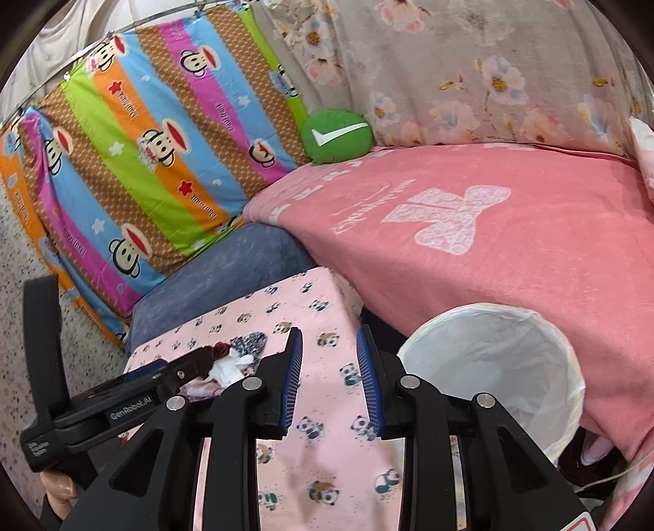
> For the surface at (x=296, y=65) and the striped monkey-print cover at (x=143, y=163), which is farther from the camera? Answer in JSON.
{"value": "surface at (x=296, y=65)"}
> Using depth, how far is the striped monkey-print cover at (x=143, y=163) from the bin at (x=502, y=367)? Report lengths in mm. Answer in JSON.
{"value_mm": 1217}
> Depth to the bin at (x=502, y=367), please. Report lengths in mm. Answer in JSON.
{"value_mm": 312}
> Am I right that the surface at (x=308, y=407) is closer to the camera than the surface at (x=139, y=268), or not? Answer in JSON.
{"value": true}
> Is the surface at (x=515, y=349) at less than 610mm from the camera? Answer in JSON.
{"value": true}
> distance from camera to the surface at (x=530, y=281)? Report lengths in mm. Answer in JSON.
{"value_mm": 254}
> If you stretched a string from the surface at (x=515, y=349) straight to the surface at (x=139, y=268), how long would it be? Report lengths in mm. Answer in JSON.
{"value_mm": 1196}
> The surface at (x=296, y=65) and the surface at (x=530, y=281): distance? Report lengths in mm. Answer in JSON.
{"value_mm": 1289}
